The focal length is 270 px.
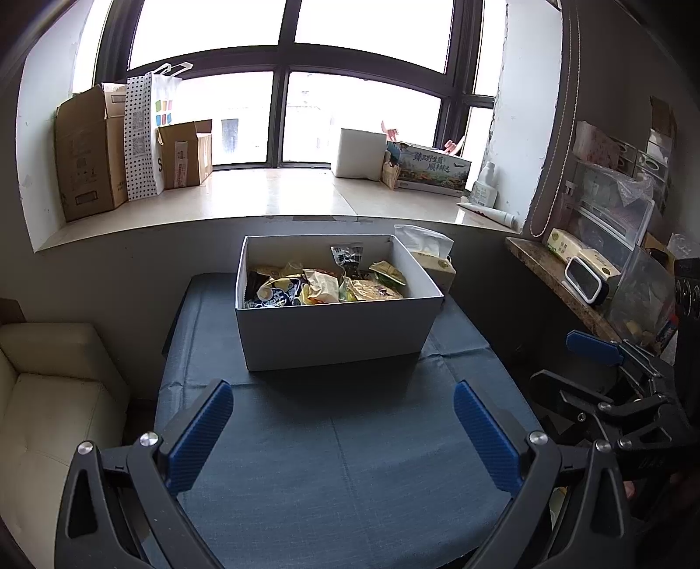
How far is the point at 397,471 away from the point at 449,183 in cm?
94.6

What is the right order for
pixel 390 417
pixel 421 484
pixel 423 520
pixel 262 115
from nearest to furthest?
1. pixel 423 520
2. pixel 421 484
3. pixel 390 417
4. pixel 262 115

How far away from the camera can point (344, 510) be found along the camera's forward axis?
23.8 centimetres

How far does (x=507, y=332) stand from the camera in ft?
3.391

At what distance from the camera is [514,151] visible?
25.93 inches

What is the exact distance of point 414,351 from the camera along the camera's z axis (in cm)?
44.4

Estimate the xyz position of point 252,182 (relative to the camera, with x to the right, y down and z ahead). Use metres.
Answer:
(-0.285, -0.367, 0.729)

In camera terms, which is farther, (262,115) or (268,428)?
(262,115)

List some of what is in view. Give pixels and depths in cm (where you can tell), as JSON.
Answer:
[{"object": "stone shelf", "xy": [559, 281], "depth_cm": 52.3}, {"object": "white cardboard box", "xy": [337, 331], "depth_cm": 36.3}, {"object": "tissue box", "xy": [430, 263], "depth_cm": 54.2}, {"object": "dark blue cloth", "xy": [341, 460], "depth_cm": 28.9}, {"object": "cream sofa", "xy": [48, 394]}, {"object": "windowsill", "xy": [280, 197], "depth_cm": 62.6}]

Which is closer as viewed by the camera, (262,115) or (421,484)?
(421,484)

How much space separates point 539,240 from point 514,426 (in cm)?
90.7

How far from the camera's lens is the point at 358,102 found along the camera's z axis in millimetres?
864

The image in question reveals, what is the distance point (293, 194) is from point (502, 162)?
715 mm

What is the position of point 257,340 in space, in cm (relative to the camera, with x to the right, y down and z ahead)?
(-11.5, 4.9, 33.8)

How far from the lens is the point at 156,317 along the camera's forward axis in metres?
0.580

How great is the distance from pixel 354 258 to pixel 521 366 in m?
1.247

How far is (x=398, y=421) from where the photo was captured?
13.40 inches

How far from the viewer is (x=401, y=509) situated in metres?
0.241
